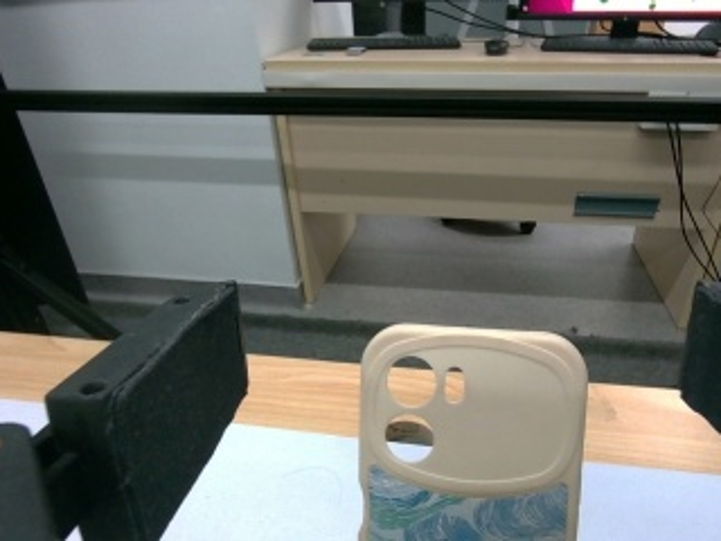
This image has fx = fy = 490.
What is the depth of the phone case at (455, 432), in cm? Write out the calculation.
True span ≈ 8.0 cm
Edge pixels: (359, 432), (582, 432)
Apparent span = 582 − 359 = 223 px
Distance = focal length × true span / apparent span = 490 × 8.0 / 223 = 17.6 cm
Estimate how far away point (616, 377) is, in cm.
130.5
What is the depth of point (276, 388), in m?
0.410
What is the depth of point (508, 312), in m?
1.574
